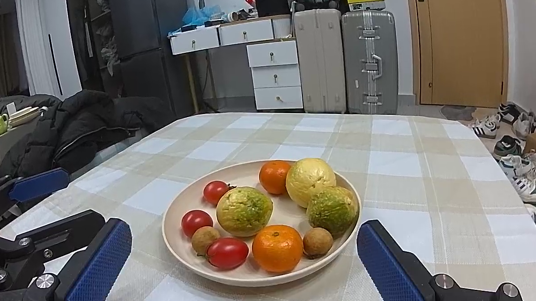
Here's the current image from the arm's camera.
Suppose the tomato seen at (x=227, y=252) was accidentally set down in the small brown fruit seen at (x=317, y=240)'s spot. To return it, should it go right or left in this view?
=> Left.
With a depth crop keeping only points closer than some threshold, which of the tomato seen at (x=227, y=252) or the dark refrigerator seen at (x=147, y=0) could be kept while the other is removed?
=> The tomato.
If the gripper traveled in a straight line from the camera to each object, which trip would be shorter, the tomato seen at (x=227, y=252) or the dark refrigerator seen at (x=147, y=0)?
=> The tomato.
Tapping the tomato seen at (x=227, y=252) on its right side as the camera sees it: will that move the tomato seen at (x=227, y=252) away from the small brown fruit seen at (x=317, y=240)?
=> Yes.
